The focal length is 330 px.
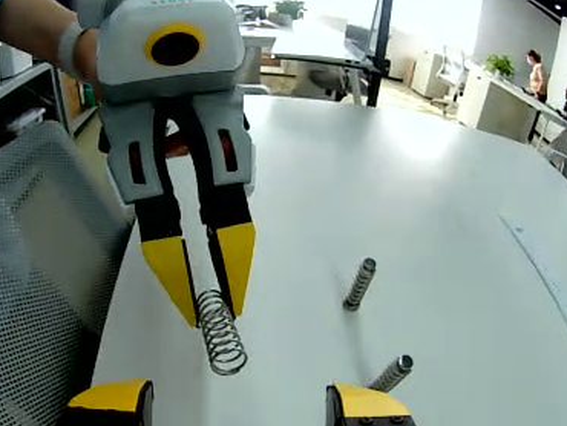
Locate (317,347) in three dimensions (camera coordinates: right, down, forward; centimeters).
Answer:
(3.2, 11.3, 26.0)

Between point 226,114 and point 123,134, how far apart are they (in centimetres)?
5.8

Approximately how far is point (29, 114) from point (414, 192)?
2.077 m

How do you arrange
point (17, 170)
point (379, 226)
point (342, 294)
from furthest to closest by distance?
1. point (379, 226)
2. point (342, 294)
3. point (17, 170)

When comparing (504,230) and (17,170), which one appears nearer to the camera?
(17,170)

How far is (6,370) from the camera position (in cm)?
15.5

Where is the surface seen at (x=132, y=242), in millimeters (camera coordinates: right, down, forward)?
(-160, 32, 320)

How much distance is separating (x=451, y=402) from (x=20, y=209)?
1.379ft

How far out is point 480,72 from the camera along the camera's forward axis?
105.81 inches

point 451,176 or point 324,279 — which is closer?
point 324,279

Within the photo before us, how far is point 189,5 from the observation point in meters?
0.112

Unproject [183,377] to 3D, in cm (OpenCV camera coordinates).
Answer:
(-7.4, 12.7, 21.9)

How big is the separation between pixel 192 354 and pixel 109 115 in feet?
0.623

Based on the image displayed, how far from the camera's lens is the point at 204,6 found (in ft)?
0.377

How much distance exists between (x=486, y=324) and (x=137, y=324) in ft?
1.183

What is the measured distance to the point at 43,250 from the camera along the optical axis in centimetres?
23.5

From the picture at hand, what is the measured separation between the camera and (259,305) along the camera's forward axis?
0.286 m

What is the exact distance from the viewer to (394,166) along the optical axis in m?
0.545

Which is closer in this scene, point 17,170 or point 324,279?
point 17,170

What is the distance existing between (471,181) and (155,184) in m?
0.596

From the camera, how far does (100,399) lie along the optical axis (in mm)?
73

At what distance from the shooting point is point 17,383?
158mm

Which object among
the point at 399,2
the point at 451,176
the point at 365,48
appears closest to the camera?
the point at 451,176
